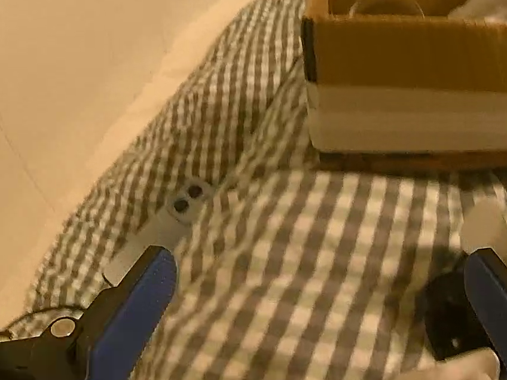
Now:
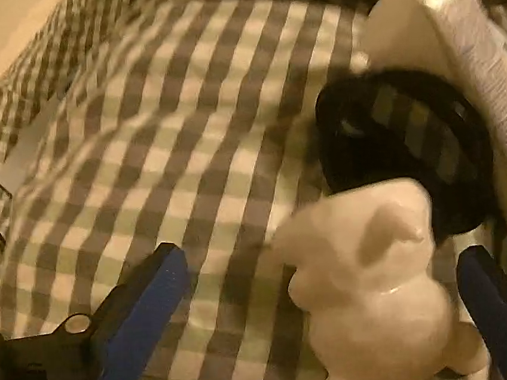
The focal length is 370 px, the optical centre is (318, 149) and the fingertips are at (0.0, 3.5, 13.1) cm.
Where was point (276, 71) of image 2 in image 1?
[392, 249]
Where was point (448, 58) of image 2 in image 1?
out of view
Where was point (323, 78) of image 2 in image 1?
[428, 256]
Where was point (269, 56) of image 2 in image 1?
[386, 234]
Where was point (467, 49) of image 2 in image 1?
out of view
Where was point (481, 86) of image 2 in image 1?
out of view
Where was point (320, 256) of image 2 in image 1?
out of view
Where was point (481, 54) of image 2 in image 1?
out of view
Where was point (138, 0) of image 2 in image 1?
[251, 140]
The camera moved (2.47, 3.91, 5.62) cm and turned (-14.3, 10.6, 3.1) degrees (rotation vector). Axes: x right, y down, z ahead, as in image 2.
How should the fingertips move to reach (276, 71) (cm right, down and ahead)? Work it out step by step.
Match in image 1: (392, 249)
Lens distortion: too large to triangulate
Depth by eye ≈ 16.5 cm
Right of the camera = (x − centre x) × depth / focal length = (276 − 318) × 16.5 / 370 = -1.9 cm
Down from the camera = (y − centre y) × depth / focal length = (71 − 149) × 16.5 / 370 = -3.5 cm
Offset = (right, down, depth) − fingertips = (-1.9, -3.5, 16.5) − (0.0, 3.5, 13.1) = (-1.9, -7.0, 3.4) cm
Between the fingers? no
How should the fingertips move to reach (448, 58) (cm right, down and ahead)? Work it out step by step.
Match in image 1: out of view, so can't triangulate
Depth by eye ≈ 11.6 cm
Right of the camera ≈ 4.4 cm
Down from the camera ≈ -3.1 cm
Offset = (right, down, depth) − fingertips = (4.4, -3.1, 11.6) − (0.0, 3.5, 13.1) = (4.4, -6.6, -1.5) cm
Between the fingers? no
